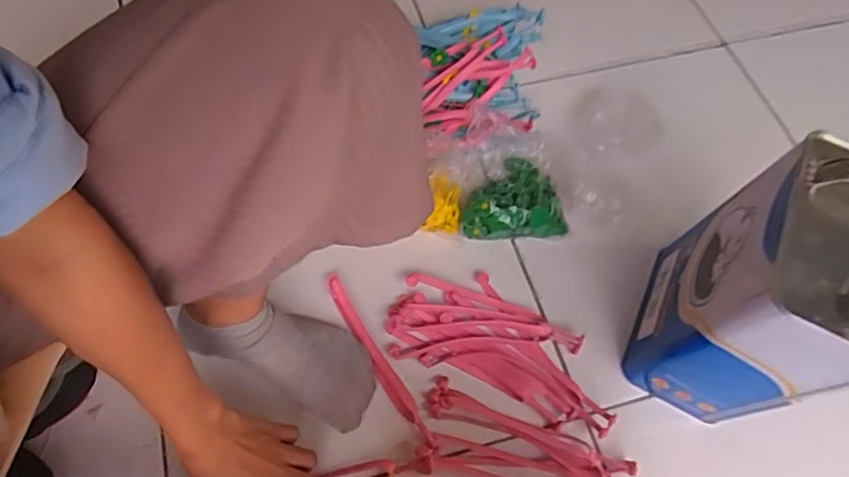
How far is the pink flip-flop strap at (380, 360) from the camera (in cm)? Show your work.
Endpoints: (327, 281), (433, 450)
Physical size: about 20.2 cm
Size in the image = sqrt((433 - 327)^2 + (450 - 281)^2) = 199 px
Focal length: about 580 px
Depth = focal length * physical size / size in the image = 580 * 20.2 / 199 = 58.9 cm
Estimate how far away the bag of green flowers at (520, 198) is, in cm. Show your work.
Endpoints: (459, 222), (567, 222)
Physical size: about 12.2 cm
Size in the image = 567 - 459 = 108 px
Depth = focal length * physical size / size in the image = 580 * 12.2 / 108 = 65.5 cm
